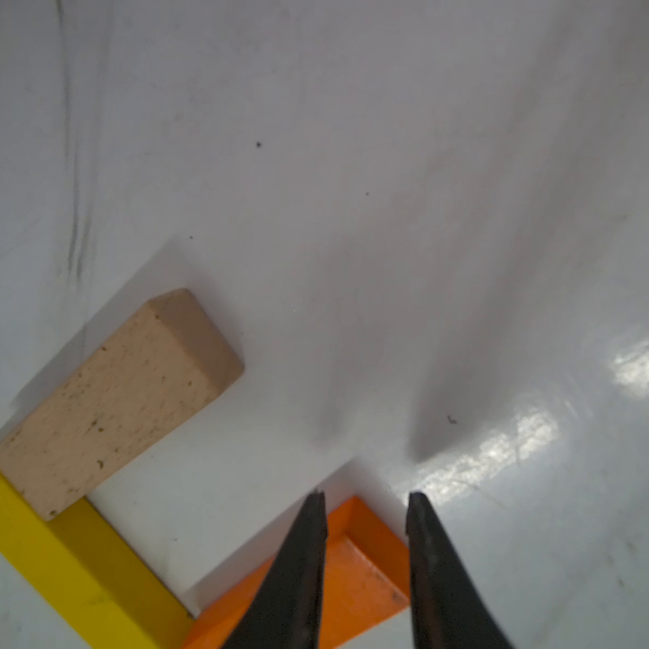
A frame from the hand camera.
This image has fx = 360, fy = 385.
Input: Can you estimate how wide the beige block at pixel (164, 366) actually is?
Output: 2.8 cm
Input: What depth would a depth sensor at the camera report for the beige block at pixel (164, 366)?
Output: 9.4 cm
